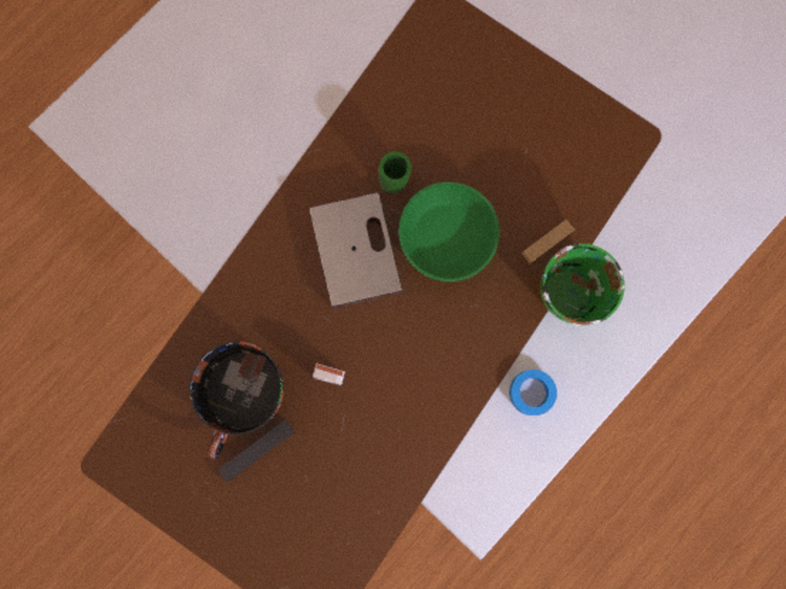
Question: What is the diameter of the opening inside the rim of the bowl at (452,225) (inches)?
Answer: 4.2 in

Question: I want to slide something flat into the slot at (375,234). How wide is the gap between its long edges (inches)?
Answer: 0.7 in

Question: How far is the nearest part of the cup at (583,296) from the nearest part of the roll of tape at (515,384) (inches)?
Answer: 2.4 in

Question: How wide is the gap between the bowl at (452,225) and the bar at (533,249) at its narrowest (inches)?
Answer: 1.4 in

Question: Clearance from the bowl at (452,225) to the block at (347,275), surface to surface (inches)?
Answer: 0.4 in

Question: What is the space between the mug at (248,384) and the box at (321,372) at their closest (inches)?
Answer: 1.2 in

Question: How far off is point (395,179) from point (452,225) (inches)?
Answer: 3.8 in

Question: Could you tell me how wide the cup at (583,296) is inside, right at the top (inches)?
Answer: 3.2 in

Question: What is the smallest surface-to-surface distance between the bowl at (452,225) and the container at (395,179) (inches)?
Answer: 0.7 in

